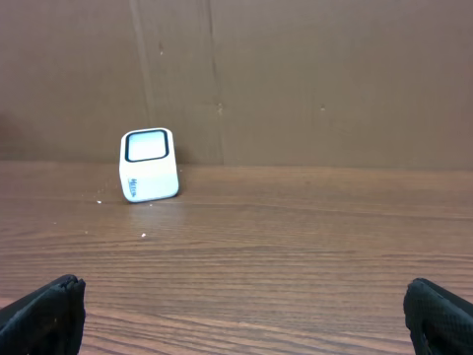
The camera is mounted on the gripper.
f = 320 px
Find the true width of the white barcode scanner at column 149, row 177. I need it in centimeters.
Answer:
It's about 8.6 cm across.
